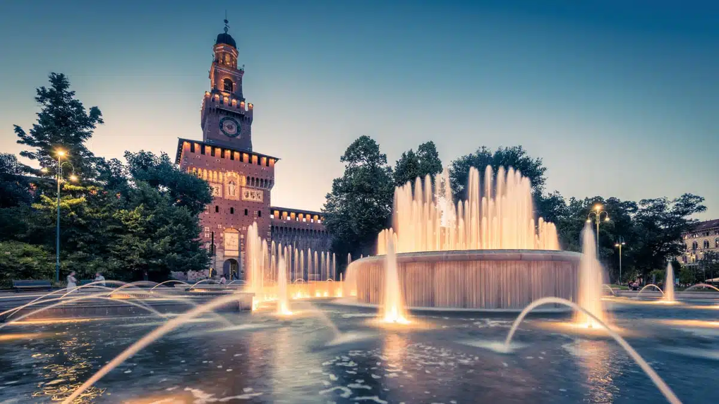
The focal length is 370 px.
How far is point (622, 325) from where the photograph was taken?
9.52 m

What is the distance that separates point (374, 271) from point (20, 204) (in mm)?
28605

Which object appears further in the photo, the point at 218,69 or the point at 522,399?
the point at 218,69

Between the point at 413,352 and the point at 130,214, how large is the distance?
28.1 metres

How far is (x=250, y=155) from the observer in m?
55.3

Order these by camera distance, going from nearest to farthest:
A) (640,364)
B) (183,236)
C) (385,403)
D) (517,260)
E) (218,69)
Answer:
(385,403) → (640,364) → (517,260) → (183,236) → (218,69)

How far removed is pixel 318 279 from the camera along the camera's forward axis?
5716cm

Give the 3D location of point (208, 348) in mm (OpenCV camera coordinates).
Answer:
(-2701, 2610, 6602)

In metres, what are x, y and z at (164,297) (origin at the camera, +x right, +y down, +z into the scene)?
(-7.75, 3.81, 14.69)

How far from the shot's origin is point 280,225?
58.9m

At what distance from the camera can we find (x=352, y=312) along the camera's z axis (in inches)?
496

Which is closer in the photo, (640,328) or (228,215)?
(640,328)

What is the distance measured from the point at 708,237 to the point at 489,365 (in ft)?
325

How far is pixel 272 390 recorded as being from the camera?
427 centimetres

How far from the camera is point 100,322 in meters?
10.2

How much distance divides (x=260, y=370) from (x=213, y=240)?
48.8 meters

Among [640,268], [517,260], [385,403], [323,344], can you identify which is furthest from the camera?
[640,268]

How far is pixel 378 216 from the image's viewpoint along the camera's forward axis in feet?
114

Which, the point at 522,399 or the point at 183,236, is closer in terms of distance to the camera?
the point at 522,399

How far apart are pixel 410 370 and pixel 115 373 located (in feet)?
12.9

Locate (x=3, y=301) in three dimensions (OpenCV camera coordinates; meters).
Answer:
(-11.03, 3.08, 11.47)

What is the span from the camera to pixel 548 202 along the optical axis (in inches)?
1686

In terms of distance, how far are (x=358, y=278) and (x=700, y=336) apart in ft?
38.9
